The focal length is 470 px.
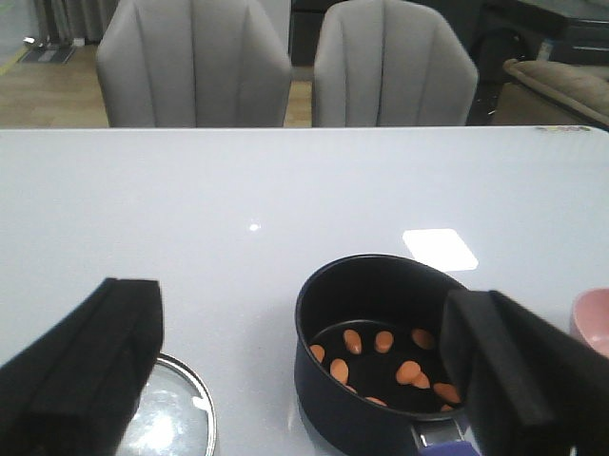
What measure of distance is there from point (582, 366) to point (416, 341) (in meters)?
0.42

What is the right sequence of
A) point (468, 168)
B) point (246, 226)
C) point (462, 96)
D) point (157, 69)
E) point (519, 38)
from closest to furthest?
point (246, 226) < point (468, 168) < point (157, 69) < point (462, 96) < point (519, 38)

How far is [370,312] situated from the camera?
49.3 centimetres

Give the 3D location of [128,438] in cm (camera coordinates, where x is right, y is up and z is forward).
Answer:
(-14.0, -18.4, 37.4)

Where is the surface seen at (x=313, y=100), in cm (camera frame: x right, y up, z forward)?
(2.1, 27.3, 119.4)

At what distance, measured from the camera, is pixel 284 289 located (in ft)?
1.73

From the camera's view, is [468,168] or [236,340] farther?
[468,168]

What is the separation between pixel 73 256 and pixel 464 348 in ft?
1.76

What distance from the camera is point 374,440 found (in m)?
0.34

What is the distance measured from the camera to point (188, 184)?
688 millimetres

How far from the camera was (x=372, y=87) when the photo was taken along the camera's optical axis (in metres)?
1.30

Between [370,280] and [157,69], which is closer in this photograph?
[370,280]

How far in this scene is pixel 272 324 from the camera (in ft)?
1.59

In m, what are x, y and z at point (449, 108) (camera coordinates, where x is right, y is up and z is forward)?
(0.395, 0.269, 1.283)

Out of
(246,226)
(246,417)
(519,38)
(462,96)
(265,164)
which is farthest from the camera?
(519,38)

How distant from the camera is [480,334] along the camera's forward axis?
8.9 cm

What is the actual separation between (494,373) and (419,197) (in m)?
0.66

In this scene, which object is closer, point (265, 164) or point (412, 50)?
point (265, 164)

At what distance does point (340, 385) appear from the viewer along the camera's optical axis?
334mm

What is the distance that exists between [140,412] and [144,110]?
2.946 feet

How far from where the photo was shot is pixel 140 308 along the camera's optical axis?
0.09 meters

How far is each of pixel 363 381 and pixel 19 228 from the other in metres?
0.44

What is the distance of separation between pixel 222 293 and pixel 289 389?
0.14 metres
